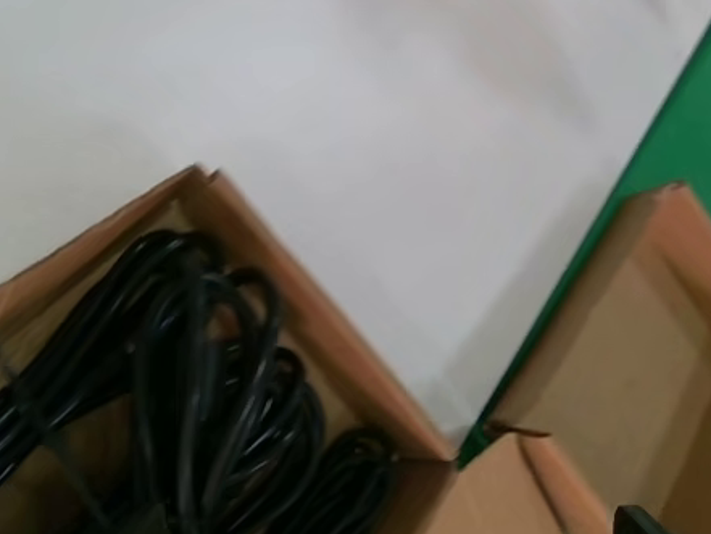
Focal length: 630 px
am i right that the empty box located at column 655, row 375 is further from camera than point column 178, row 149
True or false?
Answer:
true
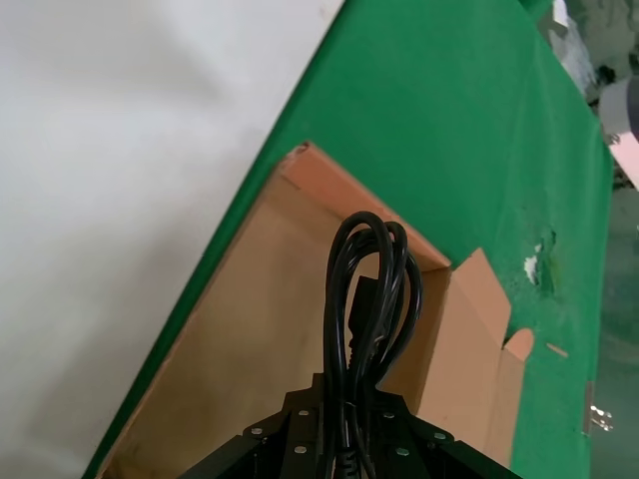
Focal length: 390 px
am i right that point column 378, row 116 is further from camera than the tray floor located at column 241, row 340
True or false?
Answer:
true
